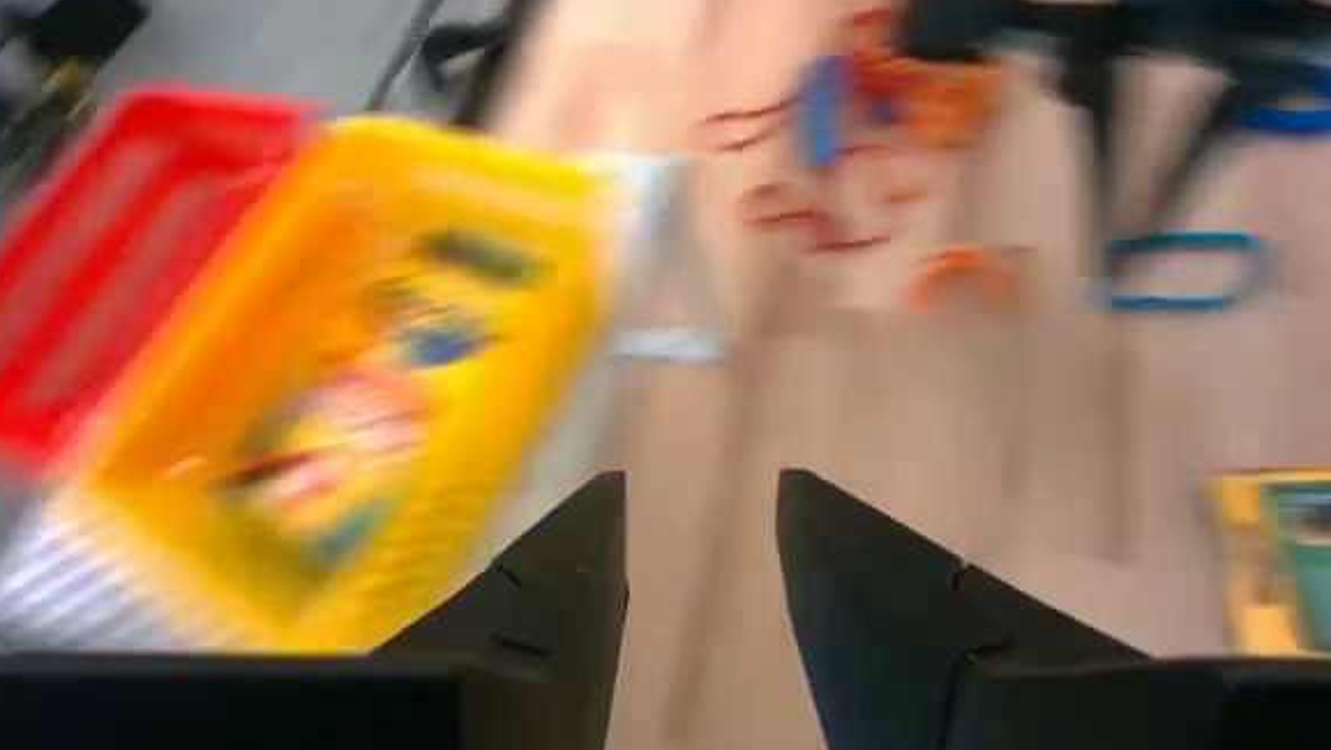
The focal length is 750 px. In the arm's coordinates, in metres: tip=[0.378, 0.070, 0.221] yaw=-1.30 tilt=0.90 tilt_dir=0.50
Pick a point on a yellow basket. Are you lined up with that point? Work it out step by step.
Yellow basket: pixel (397, 188)
Spot straight below the gripper: (823, 685)
Offset right in the image ≈ -0.106 m
Offset up in the image ≈ 0.133 m
Image right, in the arm's axes = (cos(yaw), sin(yaw)) = (cos(-1.30), sin(-1.30)) = (0.267, -0.964)
Image up, in the arm's axes = (-sin(yaw), cos(yaw)) = (0.964, 0.267)
Move = offset right × image right + offset up × image up = -0.106 × (0.267, -0.964) + 0.133 × (0.964, 0.267) = (0.100, 0.138) m
Target = tip + move = (0.378, 0.070) + (0.100, 0.138) = (0.478, 0.208) m
Length of the move = √(0.100² + 0.138²) = 0.170 m
Lined up (within 0.02 m)? 0.170 ≥ 0.02, so no
